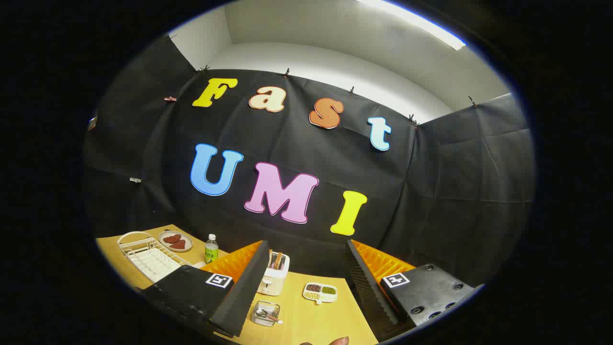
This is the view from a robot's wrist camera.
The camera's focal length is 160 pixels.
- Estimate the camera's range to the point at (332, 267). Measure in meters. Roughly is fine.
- 0.86 meters.
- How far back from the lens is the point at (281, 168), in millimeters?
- 828 millimeters.
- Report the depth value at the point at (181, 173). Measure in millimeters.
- 721 millimeters.
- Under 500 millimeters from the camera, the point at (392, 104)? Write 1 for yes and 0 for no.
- 0
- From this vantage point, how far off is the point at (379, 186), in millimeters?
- 929 millimeters.
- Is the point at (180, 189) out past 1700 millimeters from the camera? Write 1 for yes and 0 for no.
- 0
